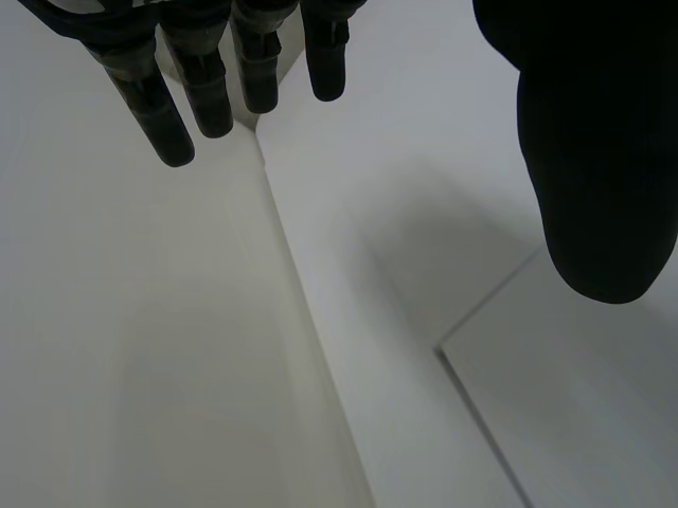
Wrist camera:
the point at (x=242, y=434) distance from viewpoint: 57.2 centimetres
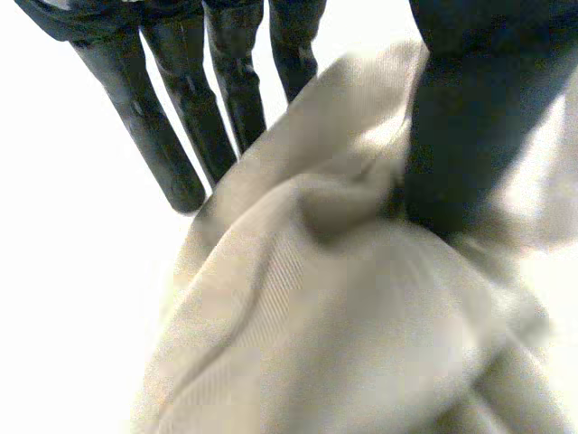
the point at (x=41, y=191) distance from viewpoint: 54.3 centimetres
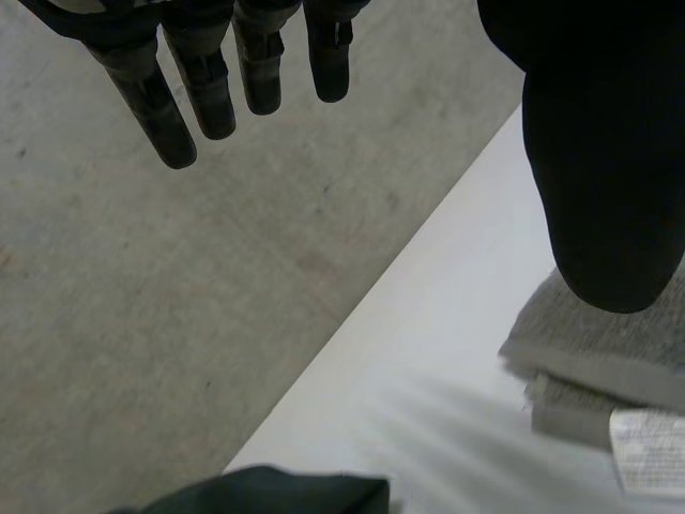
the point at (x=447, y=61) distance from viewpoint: 79.4 centimetres
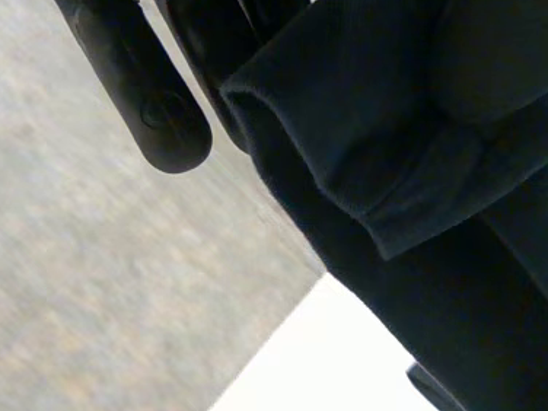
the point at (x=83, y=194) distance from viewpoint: 71.3 centimetres
